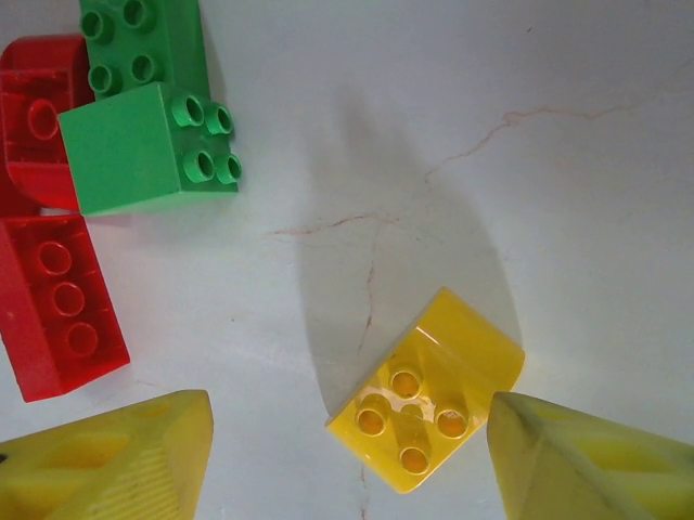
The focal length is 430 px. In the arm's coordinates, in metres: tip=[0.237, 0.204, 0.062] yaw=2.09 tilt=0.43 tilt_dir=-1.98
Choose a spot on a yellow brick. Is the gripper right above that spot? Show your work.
Yellow brick: pixel (428, 390)
Where the gripper would land: (378, 363)
Gap right in the picture ≈ 0.015 m
Gap up in the picture ≈ -0.006 m
Picture right, in the arm's axes = (cos(yaw), sin(yaw)) = (cos(2.09), sin(2.09)) = (-0.496, 0.868)
Picture up, in the arm's axes = (-sin(yaw), cos(yaw)) = (-0.868, -0.496)
Move = gap right × picture right + gap up × picture up = 0.015 × (-0.496, 0.868) + (-0.006) × (-0.868, -0.496) = (-0.002, 0.016) m
New position = tip + move = (0.237, 0.204) + (-0.002, 0.016) = (0.235, 0.220) m
Length of the move = √((-0.002)² + 0.016²) = 0.016 m
Lined up (within 0.02 m)? 0.016 < 0.02, so yes
